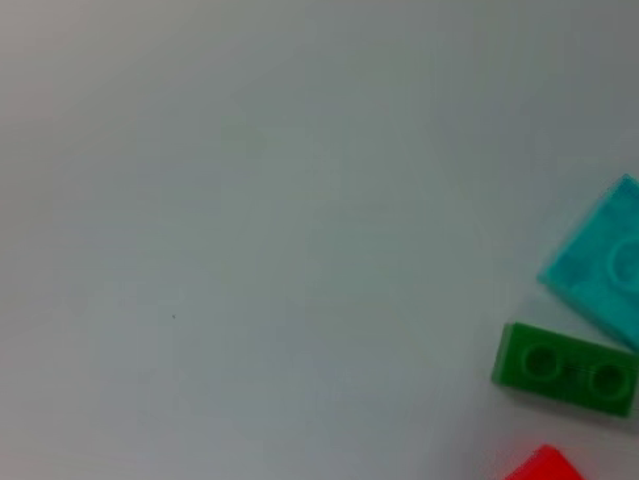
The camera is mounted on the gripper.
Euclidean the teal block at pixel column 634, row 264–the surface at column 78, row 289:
0.141 m.
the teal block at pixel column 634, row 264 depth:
0.198 m.
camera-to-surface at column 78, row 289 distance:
0.207 m.
